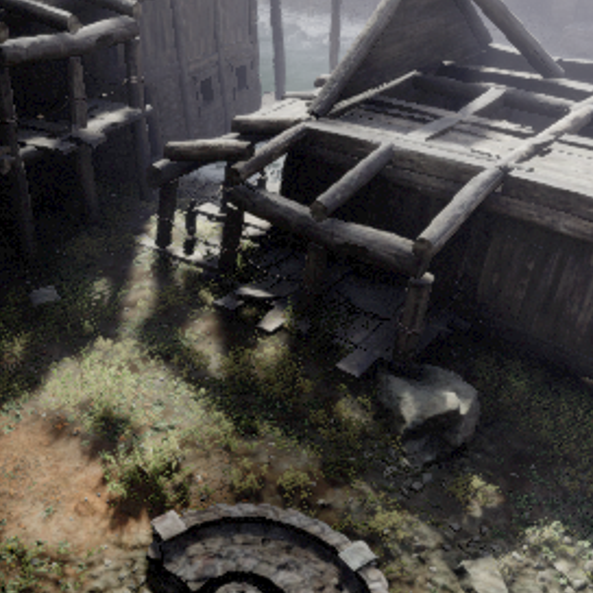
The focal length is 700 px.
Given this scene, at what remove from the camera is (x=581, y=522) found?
11225mm

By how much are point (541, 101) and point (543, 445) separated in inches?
347

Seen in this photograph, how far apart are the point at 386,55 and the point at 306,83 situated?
787 inches

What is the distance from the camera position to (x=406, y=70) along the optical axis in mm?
18887

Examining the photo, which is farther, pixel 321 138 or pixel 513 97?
pixel 513 97

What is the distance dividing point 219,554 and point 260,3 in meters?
45.2

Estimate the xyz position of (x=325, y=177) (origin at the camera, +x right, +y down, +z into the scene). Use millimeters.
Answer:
(569, -2673, 16015)

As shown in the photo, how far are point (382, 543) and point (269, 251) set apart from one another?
8234 mm

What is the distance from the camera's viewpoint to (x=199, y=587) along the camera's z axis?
29.4ft

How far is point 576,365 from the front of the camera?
45.8 ft

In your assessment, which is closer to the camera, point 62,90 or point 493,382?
point 493,382

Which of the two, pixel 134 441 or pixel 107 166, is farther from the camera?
pixel 107 166

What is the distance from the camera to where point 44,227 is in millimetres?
17996

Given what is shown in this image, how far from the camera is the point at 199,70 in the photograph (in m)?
24.7

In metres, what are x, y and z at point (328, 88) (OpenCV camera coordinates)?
(0.62, -4.74, 16.26)

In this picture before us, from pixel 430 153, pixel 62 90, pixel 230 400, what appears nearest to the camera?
pixel 230 400

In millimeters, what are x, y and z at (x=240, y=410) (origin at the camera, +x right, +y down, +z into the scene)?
(-1094, 2134, 12908)

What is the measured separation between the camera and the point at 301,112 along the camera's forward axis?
17483mm

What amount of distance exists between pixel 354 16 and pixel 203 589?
42013mm

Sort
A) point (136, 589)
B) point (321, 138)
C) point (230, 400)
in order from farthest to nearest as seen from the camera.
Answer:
1. point (321, 138)
2. point (230, 400)
3. point (136, 589)

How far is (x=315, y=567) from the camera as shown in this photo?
9.69 meters

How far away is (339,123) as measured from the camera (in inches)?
623

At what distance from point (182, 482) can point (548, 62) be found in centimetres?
1417
